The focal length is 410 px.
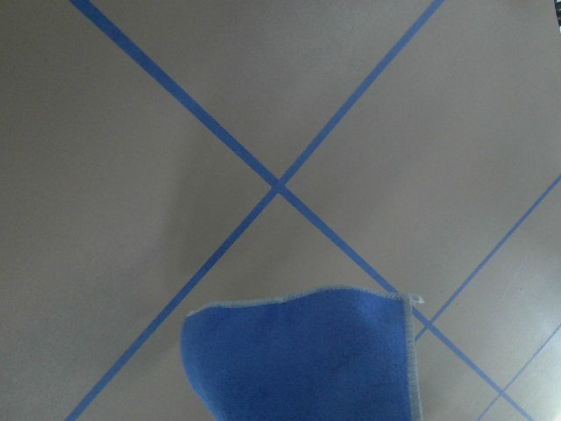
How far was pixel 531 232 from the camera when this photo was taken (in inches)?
27.21

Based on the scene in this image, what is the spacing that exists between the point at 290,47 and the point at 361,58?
0.272 feet

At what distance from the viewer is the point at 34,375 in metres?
0.396

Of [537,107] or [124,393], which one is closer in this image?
[124,393]

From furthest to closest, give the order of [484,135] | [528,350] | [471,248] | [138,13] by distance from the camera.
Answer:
[528,350] → [471,248] → [484,135] → [138,13]

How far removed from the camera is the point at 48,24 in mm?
295

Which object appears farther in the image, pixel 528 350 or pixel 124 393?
pixel 528 350

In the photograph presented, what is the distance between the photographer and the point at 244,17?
353 millimetres

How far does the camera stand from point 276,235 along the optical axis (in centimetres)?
45.9

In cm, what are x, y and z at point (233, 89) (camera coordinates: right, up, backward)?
(-4.3, 11.3, -37.3)

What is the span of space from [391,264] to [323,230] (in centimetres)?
13.7

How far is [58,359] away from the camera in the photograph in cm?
40.0

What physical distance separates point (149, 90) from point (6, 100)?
0.104 meters

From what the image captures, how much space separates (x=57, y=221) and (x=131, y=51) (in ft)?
0.515

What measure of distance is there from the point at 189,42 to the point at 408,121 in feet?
0.873

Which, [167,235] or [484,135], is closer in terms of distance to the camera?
[167,235]

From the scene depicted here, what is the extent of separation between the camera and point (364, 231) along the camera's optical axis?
51.7 cm

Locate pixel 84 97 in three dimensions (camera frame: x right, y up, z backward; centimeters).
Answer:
(-15.6, 9.1, -32.4)

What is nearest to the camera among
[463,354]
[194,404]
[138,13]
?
[138,13]

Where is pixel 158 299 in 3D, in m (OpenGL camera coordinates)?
(-0.128, -0.090, -0.425)

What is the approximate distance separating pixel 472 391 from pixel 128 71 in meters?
0.862

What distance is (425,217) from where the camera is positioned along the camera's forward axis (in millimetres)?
558

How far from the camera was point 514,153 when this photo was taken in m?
0.588
